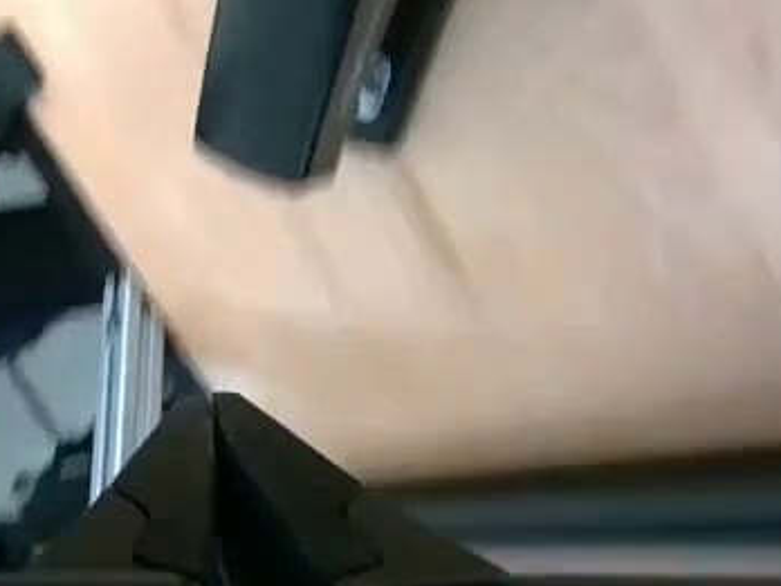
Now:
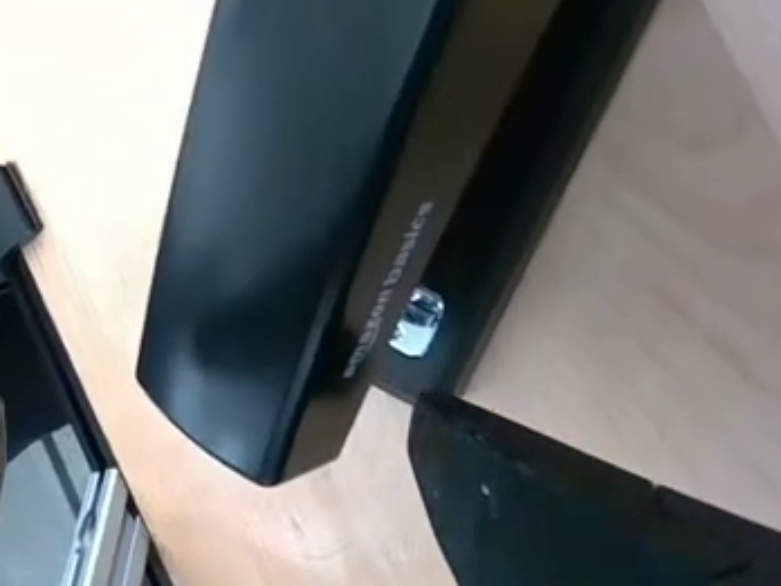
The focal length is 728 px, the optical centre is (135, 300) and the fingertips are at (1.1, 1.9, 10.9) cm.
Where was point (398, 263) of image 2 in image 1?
[372, 23]
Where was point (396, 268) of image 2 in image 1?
[372, 33]
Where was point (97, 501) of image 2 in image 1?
[117, 302]
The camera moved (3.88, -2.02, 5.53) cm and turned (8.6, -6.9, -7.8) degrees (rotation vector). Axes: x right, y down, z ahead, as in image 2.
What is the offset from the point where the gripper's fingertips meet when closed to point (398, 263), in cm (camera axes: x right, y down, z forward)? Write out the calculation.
In image 1: (372, 23)
Lens distortion: small
With the camera's turn undone = (372, 23) rotated by (-8.6, 6.9, 7.8) degrees = (490, 172)
Parallax in x = 490 - 398 = 92 px
Pixels from centre = 490 - 135 = 355 px
Depth = (focal length · move right - pixels from centre · move ahead) / parallax = (728 · 3.88 - 355 · 5.53) / 92 = (2824.64 - 1963.15) / 92 = 861.49 / 92 = 9.4 cm
Right of the camera = (x - centre x) · depth / focal length = (398 - 135) · 9.4 / 728 = 3.4 cm
Down from the camera = (y - centre y) · depth / focal length = (263 - 300) · 9.4 / 728 = -0.5 cm
From the fingertips = (right, down, depth) - fingertips = (3.4, -0.5, 9.4) - (1.1, 1.9, 10.9) = (2.3, -2.4, -1.5) cm
Between the fingers? no
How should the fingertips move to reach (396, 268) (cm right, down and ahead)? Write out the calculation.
In image 1: (372, 33)
Lens distortion: small
With the camera's turn undone = (372, 33) rotated by (-8.6, 6.9, 7.8) degrees = (489, 181)
Parallax in x = 489 - 396 = 93 px
Pixels from centre = 489 - 135 = 354 px
Depth = (focal length · move right - pixels from centre · move ahead) / parallax = (728 · 3.88 - 354 · 5.53) / 93 = (2824.64 - 1957.62) / 93 = 867.02 / 93 = 9.3 cm
Right of the camera = (x - centre x) · depth / focal length = (396 - 135) · 9.3 / 728 = 3.3 cm
Down from the camera = (y - centre y) · depth / focal length = (268 - 300) · 9.3 / 728 = -0.4 cm
From the fingertips = (right, down, depth) - fingertips = (3.3, -0.4, 9.3) - (1.1, 1.9, 10.9) = (2.2, -2.3, -1.6) cm
Between the fingers? no
